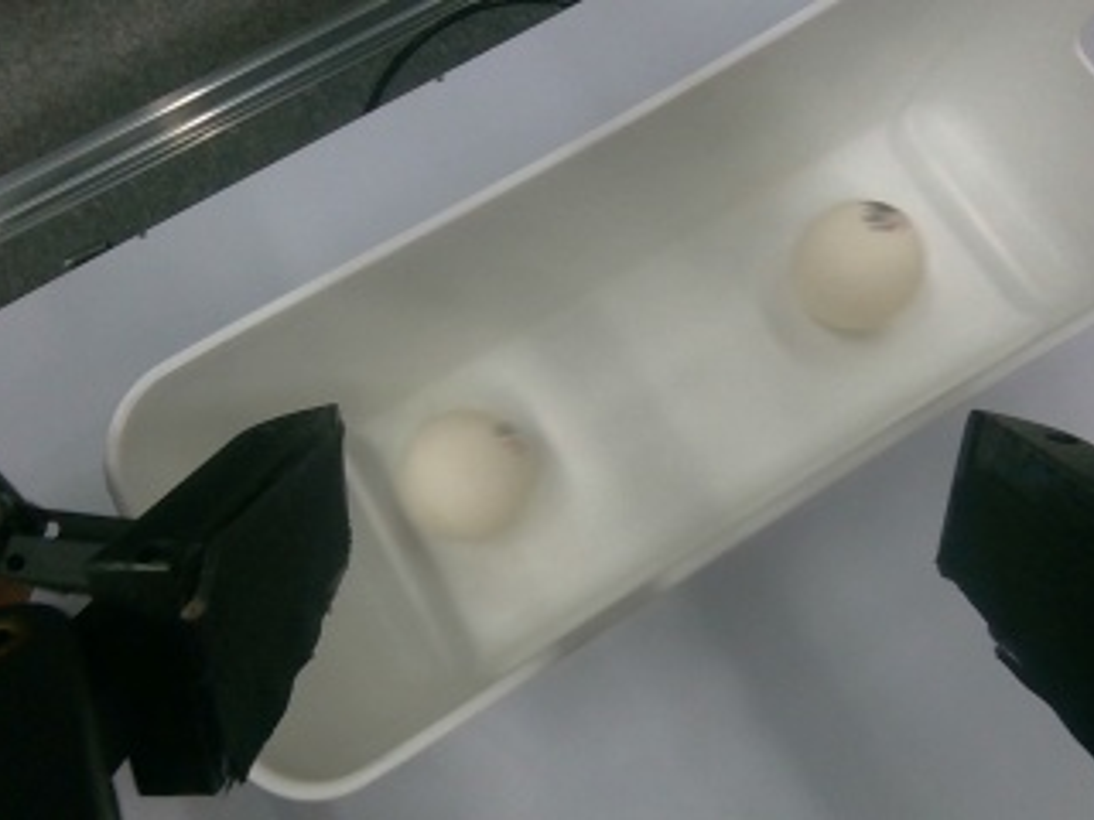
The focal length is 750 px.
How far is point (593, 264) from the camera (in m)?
0.235
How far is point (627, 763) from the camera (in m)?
0.227
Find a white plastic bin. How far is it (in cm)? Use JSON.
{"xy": [579, 309], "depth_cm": 25.4}
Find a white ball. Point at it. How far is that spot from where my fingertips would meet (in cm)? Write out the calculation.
Where the fingertips would meet: at (628, 453), depth ≈ 11.2 cm
White ball: at (859, 247), depth ≈ 24.0 cm
Ahead = object depth - fingertip depth = 24.0 - 11.2 = 12.8 cm
Right of the fingertips ≈ 8.5 cm
Down from the fingertips ≈ -5.9 cm
Straight-line distance = √(ahead² + right² + down²) = √(12.8² + 8.5² + (-5.9)²) = 16.5 cm
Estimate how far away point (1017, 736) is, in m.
0.222
